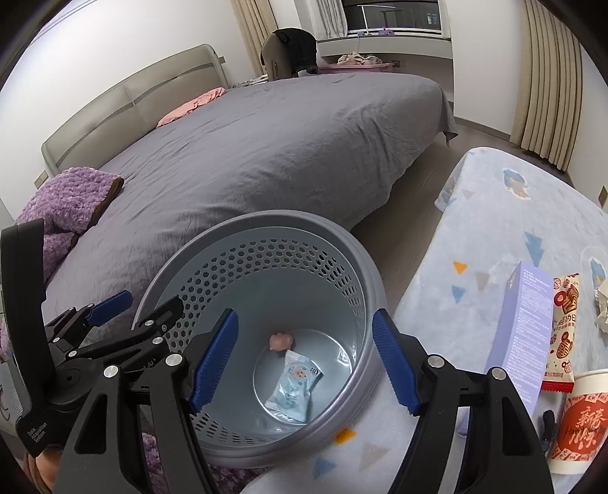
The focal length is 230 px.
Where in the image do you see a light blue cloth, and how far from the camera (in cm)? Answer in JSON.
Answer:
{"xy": [494, 228], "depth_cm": 20.1}

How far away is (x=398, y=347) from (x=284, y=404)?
329mm

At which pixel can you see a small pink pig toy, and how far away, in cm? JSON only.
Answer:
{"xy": [281, 341], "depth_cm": 40.1}

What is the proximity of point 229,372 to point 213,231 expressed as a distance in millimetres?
242

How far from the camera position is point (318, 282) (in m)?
0.309

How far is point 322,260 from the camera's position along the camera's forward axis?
269mm

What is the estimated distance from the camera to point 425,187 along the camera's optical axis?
3.132 feet

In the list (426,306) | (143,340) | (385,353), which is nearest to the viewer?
(385,353)

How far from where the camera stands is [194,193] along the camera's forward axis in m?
0.339

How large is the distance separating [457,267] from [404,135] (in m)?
0.593

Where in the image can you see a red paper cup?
[578,422]

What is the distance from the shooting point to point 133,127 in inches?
53.63

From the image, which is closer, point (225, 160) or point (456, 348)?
point (456, 348)

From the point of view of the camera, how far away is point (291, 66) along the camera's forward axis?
145.2 centimetres

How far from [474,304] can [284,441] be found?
18.1 cm

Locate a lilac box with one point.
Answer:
(528, 327)

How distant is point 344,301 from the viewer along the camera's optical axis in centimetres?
27.7

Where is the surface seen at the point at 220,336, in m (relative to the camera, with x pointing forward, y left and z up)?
(0.091, 0.036, -0.033)

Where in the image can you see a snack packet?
(564,327)

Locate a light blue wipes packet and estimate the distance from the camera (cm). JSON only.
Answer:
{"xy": [294, 384], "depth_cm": 34.7}

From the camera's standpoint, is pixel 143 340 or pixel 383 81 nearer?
pixel 143 340

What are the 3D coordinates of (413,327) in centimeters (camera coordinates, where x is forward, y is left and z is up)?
(16.4, -8.5, -5.3)

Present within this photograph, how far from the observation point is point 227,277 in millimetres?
319
